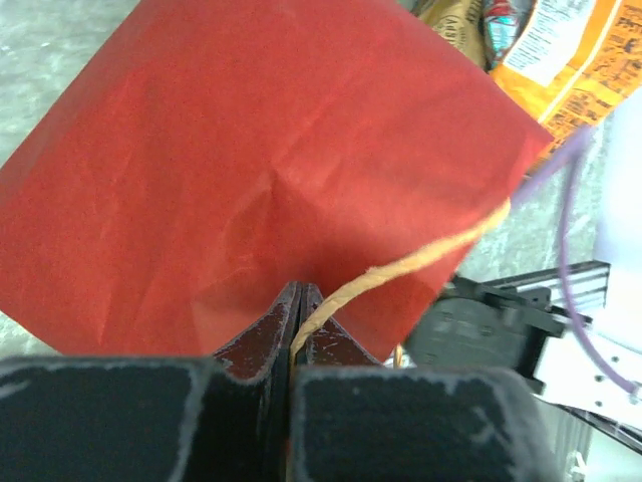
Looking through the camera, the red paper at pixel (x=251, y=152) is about 0.15 m away.
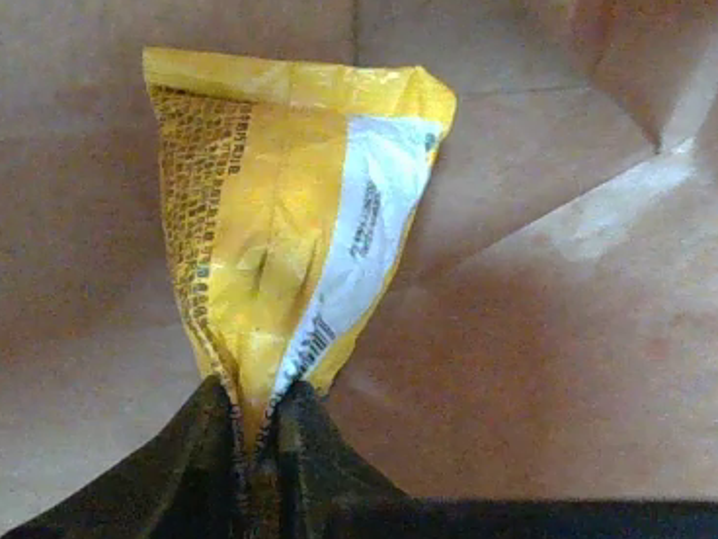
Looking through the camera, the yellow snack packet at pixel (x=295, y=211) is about 0.14 m away.
